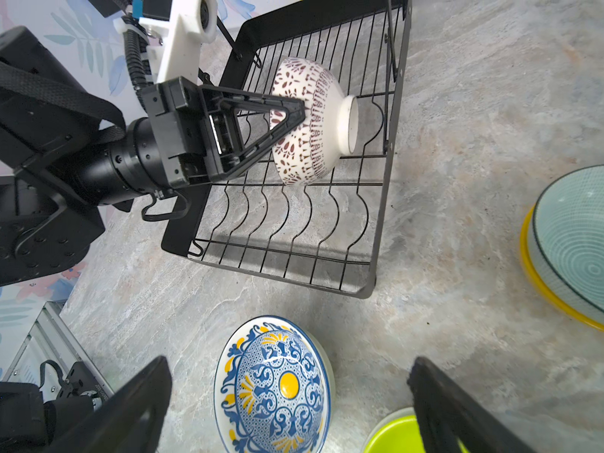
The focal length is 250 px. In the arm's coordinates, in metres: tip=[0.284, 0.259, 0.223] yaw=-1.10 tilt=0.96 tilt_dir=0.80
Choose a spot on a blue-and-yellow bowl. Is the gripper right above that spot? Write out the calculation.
Blue-and-yellow bowl: at (279, 387)
Spot straight below the gripper: (376, 357)
Offset right in the picture: about -0.099 m
Offset up in the picture: about -0.028 m
Picture right, in the arm's axes = (cos(yaw), sin(yaw)) = (cos(-1.10), sin(-1.10)) = (0.454, -0.891)
Picture up, in the arm's axes = (-sin(yaw), cos(yaw)) = (0.891, 0.454)
Move = offset right * picture right + offset up * picture up = -0.099 * (0.454, -0.891) + (-0.028) * (0.891, 0.454) = (-0.070, 0.075) m
Goal = tip + move = (0.284, 0.259) + (-0.070, 0.075) = (0.214, 0.334) m
Length of the move = sqrt((-0.070)^2 + 0.075^2) = 0.103 m
Lined up (within 0.02 m)? 0.103 >= 0.02, so no
